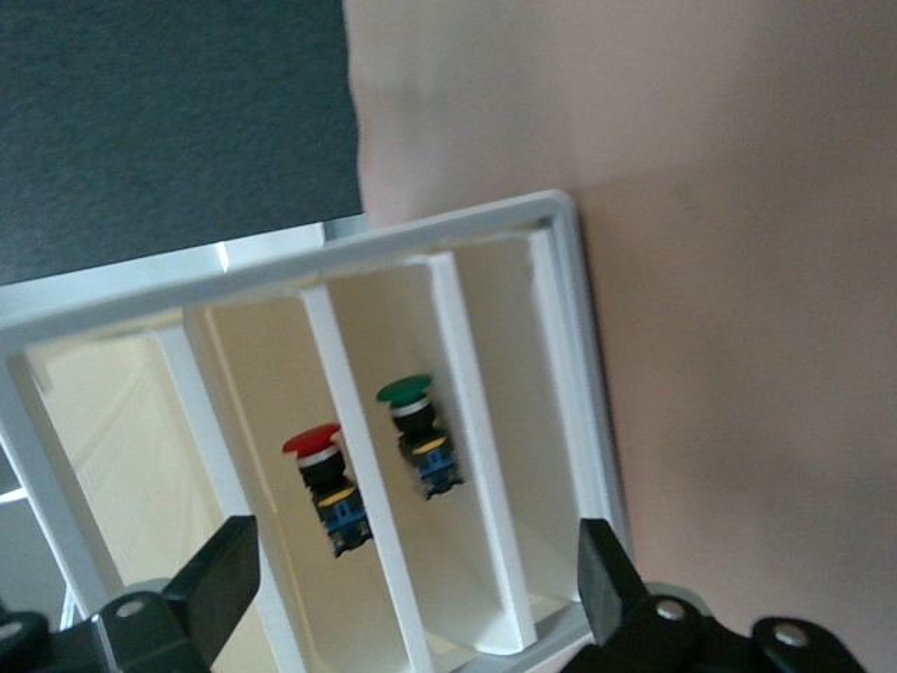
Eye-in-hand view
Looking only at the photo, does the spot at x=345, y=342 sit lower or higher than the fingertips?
higher

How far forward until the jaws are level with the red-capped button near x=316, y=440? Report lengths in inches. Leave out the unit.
7.1

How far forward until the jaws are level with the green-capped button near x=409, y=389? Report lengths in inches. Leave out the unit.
7.6

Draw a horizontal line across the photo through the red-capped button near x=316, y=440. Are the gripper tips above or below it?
below

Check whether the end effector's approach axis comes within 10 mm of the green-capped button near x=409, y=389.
no

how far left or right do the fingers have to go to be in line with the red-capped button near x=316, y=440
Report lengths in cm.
left 7.7

